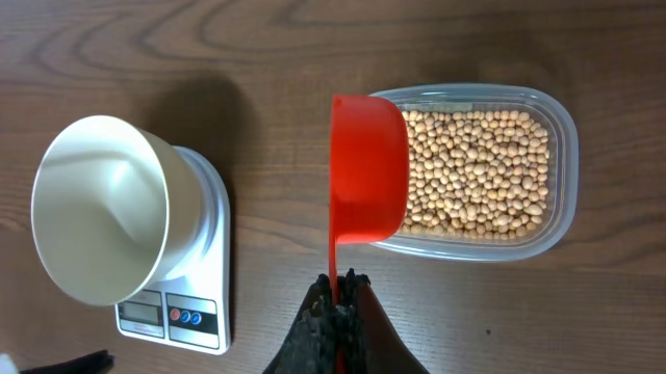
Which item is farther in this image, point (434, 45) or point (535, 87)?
point (434, 45)

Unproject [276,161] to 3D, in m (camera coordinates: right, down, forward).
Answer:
(-0.056, -0.025, 0.356)

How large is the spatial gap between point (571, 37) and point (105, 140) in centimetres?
42.7

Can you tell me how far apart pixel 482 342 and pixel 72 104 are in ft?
1.861

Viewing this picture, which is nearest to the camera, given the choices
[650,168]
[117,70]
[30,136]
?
[650,168]

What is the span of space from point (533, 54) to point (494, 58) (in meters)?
0.030

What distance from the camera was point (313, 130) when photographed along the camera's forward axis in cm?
34.3

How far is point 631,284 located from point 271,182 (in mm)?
320

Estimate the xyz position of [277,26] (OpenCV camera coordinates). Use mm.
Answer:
(-56, -170, 359)

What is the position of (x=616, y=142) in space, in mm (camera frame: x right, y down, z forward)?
(225, -34, 263)

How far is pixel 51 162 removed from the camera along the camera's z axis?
31.8 cm

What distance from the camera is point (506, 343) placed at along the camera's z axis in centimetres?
28.3

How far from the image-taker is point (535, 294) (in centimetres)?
27.7

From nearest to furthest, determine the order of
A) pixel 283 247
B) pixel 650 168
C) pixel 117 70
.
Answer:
pixel 650 168 → pixel 283 247 → pixel 117 70

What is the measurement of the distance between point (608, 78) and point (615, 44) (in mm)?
27

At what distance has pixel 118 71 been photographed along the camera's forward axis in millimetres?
430

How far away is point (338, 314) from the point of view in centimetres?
7.6

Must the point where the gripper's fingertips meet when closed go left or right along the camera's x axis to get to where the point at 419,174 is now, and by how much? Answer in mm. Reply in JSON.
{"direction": "right", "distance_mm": 69}

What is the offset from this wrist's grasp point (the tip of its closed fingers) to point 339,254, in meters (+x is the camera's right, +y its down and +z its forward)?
(0.010, 0.032, 0.237)

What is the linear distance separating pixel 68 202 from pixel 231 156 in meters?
0.169

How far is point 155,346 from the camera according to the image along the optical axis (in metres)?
0.400

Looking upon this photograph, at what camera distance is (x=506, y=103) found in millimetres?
230

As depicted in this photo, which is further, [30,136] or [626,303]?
[30,136]

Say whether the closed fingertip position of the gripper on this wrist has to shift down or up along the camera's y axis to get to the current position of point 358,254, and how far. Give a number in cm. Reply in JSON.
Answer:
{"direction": "down", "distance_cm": 3.1}

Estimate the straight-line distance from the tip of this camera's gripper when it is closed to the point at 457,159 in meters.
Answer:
0.188

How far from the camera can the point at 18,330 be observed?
47.8 cm

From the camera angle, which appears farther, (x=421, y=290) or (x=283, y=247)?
(x=283, y=247)
